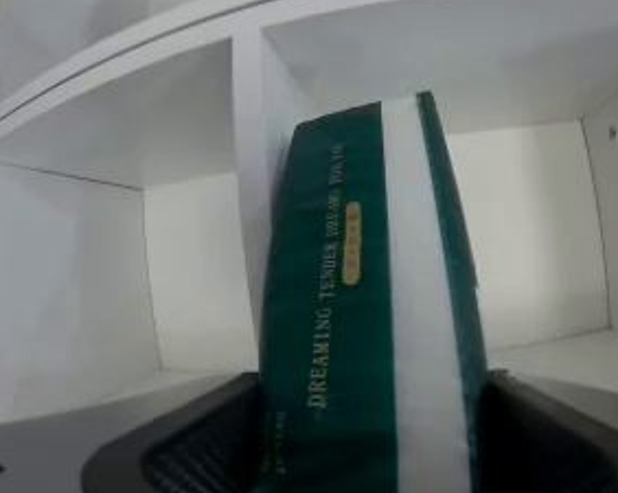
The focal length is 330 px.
Q1. Is distance camera to the pack at (364,314) smaller than 6.2 centimetres? (Use "null" if it's out of view.)
A1. No

Q2. Please tell me the depth of point (334,292) as seen from the camera. No need to be exact. Spell it out.
A2. Ten centimetres

